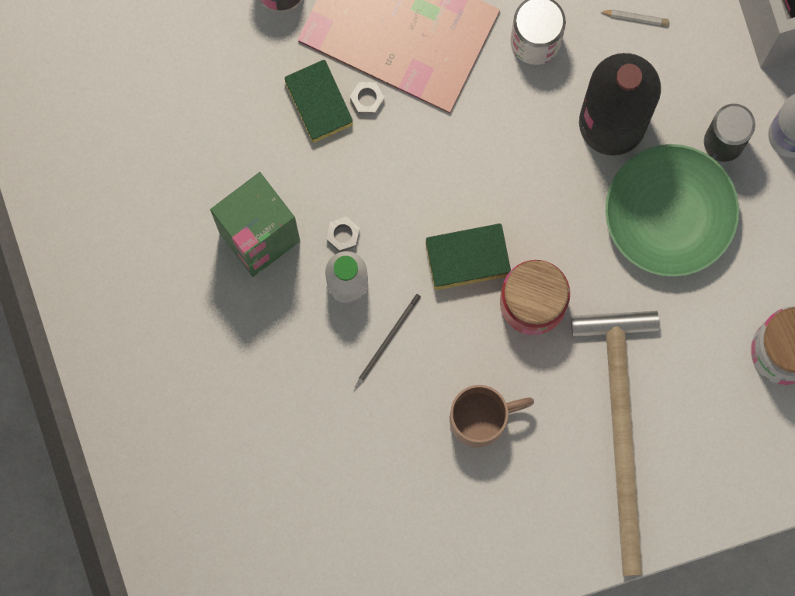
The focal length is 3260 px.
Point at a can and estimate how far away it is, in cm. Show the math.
Location: (729, 132)
Edges: (711, 122), (747, 143)
Span in pixels = √((747 − 711)² + (143 − 122)²) = 42 px
True span ≈ 5.1 cm
Distance from the camera = focal length × true span ÷ span in pixels = 3260 × 5.1 ÷ 42 = 395.9 cm
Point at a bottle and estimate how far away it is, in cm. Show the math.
Location: (346, 277)
Edges: (326, 277), (367, 277)
Span in pixels = 367 − 326 = 41 px
True span ≈ 5.1 cm
Distance from the camera = focal length × true span ÷ span in pixels = 3260 × 5.1 ÷ 41 = 405.5 cm
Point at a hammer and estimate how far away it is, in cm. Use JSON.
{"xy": [621, 418], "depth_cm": 414.1}
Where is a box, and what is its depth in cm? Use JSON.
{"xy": [255, 224], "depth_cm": 398.4}
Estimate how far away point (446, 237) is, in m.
4.154
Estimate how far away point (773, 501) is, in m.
4.153
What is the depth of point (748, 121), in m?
4.077
